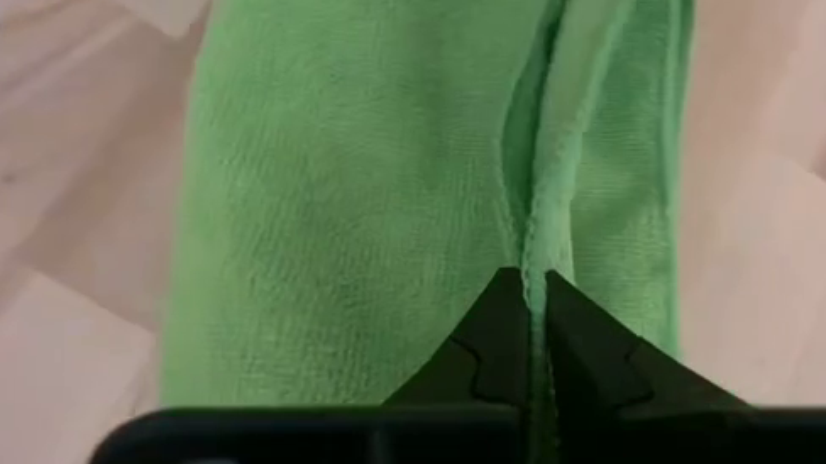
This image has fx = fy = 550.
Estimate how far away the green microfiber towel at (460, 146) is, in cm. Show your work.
Real size ≈ 14.6 cm
Endpoints: (187, 146), (677, 146)
Size in the image = 677 − 187 = 490 px
Distance from the camera = focal length × real size ÷ size in the image = 550 × 14.6 ÷ 490 = 16.4 cm
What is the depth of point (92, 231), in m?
0.163
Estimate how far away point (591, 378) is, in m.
0.067
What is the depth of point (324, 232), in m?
0.163
